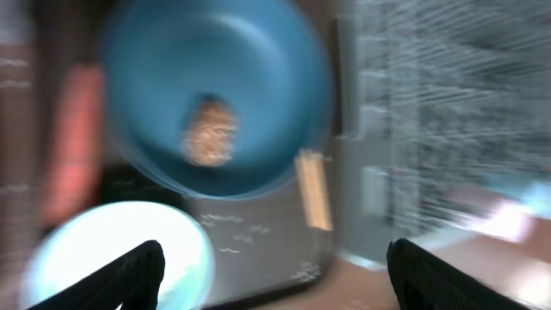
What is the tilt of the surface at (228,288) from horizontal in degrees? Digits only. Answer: 2
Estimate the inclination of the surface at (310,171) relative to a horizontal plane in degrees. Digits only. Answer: 2
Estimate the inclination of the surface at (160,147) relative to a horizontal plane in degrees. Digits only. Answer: 29
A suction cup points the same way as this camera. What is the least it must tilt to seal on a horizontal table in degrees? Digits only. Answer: 26
